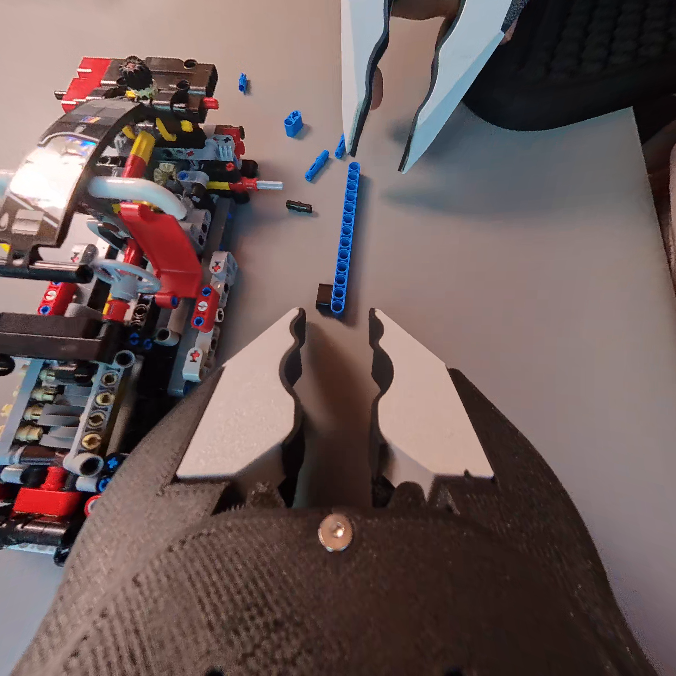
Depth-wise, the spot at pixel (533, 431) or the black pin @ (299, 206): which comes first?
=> spot at pixel (533, 431)
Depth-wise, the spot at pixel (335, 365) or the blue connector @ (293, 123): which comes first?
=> spot at pixel (335, 365)
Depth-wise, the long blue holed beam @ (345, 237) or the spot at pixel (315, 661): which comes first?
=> spot at pixel (315, 661)
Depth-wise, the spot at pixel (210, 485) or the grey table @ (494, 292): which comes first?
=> spot at pixel (210, 485)
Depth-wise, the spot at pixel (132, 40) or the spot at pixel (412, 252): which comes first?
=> spot at pixel (412, 252)
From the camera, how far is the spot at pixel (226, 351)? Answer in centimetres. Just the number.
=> 15.5
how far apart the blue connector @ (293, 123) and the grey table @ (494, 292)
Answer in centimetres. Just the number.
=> 17.0
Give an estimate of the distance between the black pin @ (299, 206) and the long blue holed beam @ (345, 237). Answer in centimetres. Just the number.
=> 3.8
